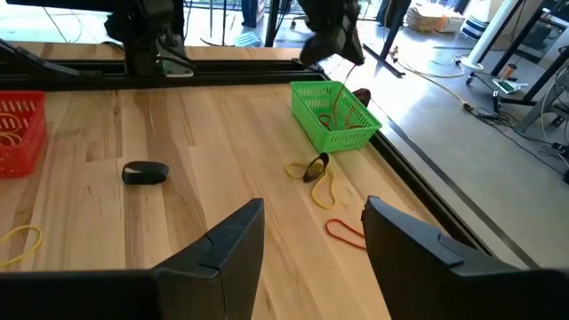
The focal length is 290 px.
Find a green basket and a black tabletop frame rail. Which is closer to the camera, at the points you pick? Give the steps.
Green basket: pixel (315, 93), depth ≈ 56.0 cm
Black tabletop frame rail: pixel (30, 72), depth ≈ 43.8 cm
Compare the depths: 43.8 < 56.0
Closer to the camera: black tabletop frame rail
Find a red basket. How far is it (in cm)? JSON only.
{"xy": [22, 114], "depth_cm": 38.0}
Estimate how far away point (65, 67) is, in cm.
47.1
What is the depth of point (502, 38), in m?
3.616
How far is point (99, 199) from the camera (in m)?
0.342
